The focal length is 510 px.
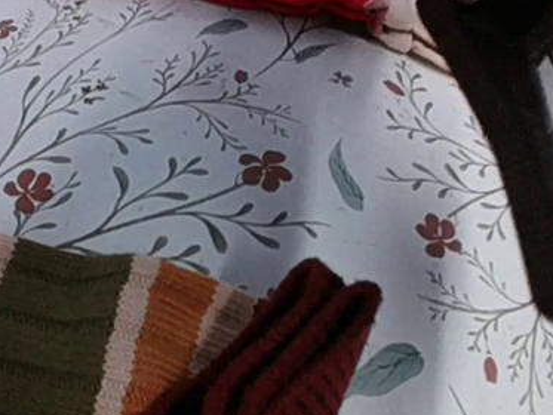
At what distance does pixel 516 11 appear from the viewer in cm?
8.9

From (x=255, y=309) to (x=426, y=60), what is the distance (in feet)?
0.584

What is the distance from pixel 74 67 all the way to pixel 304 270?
0.387 ft

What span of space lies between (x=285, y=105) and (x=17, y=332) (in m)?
0.125

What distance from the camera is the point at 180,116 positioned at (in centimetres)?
16.9

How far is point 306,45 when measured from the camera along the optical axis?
219 mm

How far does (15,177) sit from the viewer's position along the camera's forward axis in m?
0.136

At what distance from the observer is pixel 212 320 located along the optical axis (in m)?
0.115

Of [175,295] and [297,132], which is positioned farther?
[297,132]

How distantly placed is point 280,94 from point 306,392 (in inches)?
4.97

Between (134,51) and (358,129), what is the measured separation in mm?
91

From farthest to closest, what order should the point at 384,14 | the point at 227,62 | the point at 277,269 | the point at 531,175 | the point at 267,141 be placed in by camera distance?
the point at 384,14, the point at 227,62, the point at 267,141, the point at 277,269, the point at 531,175

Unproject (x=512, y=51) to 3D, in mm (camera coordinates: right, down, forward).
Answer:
(47, -32, 92)

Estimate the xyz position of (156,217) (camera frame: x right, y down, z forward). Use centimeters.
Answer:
(-3.4, 0.3, 14.1)

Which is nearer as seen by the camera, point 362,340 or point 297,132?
point 362,340

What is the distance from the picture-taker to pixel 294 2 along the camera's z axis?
22.2 cm

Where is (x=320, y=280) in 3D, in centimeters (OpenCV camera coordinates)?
(1.0, 1.7, 11.4)

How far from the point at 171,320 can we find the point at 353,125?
0.113 meters

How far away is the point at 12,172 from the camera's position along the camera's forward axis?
0.136m

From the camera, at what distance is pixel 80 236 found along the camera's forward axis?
130 millimetres

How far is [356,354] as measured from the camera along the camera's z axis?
10.3 cm

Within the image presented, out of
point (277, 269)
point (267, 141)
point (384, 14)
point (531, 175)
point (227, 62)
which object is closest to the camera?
point (531, 175)

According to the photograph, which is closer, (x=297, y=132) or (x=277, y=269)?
(x=277, y=269)
